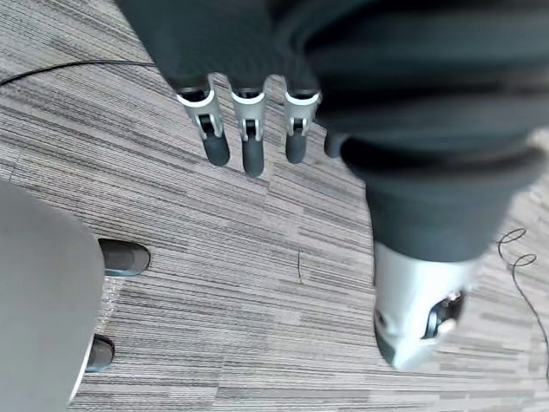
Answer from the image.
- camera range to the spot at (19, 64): 52.4 centimeters
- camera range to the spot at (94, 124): 54.9 centimeters
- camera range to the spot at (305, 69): 7.2 centimeters
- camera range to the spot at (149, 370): 53.4 centimeters
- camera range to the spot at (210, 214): 60.7 centimeters
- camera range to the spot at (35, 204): 18.7 centimeters
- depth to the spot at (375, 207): 7.9 centimeters
